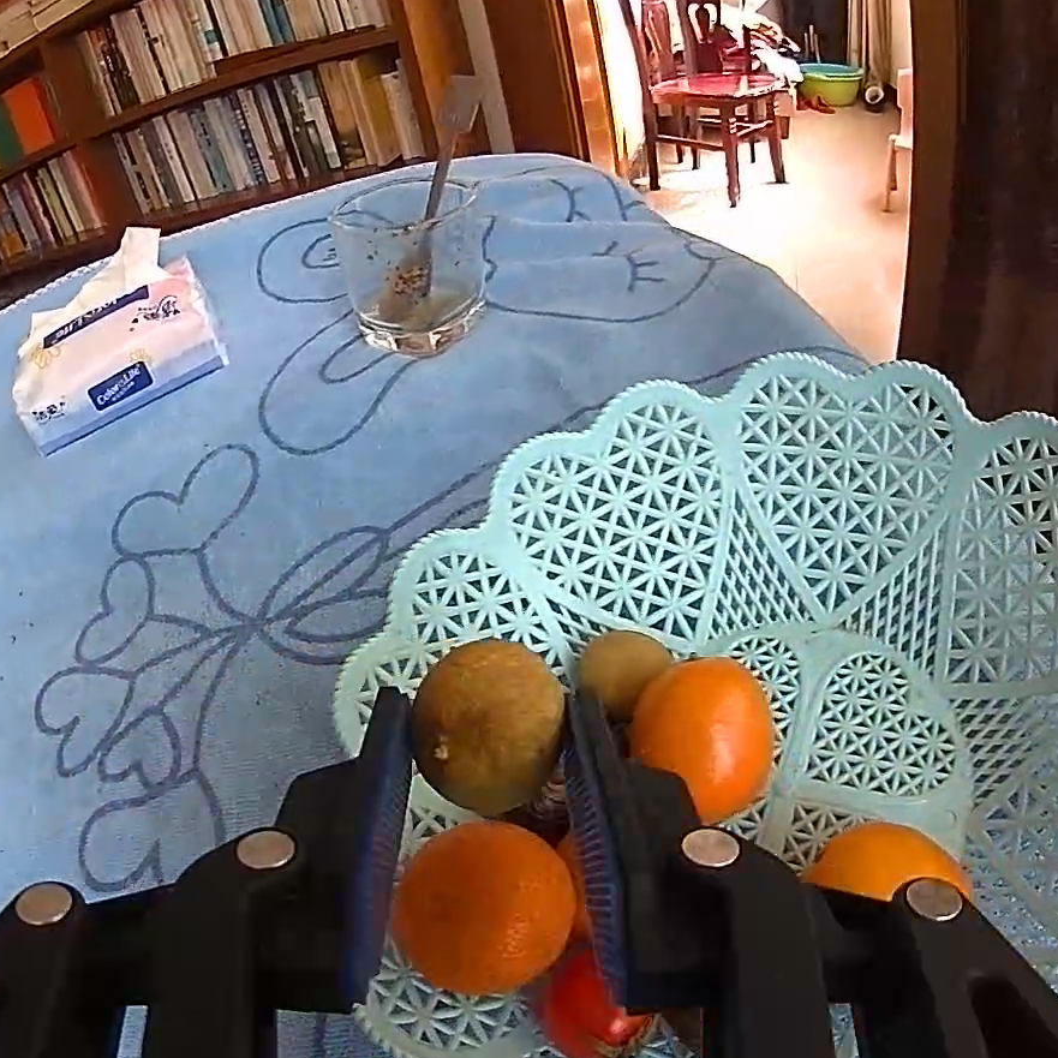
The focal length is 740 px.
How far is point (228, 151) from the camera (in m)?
1.277
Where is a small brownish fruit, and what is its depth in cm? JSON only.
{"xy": [621, 664], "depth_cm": 19.0}
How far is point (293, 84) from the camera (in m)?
1.141
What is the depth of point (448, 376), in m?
0.338
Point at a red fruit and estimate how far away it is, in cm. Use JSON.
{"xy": [586, 1005], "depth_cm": 12.4}
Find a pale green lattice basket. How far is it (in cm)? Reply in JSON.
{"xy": [946, 580], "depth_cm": 17.6}
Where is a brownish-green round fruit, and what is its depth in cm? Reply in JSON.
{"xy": [489, 723], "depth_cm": 10.8}
